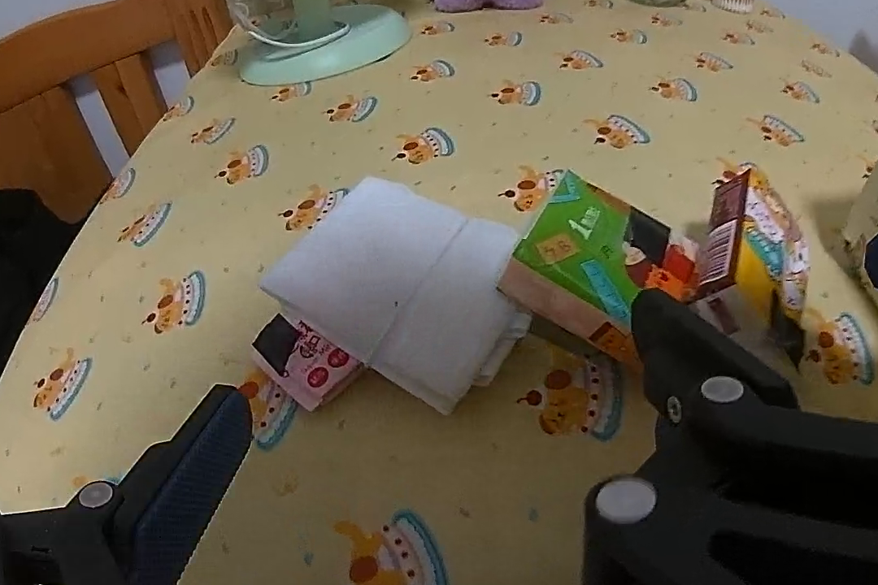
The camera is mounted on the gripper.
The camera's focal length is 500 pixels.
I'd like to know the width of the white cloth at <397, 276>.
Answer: 0.086 metres
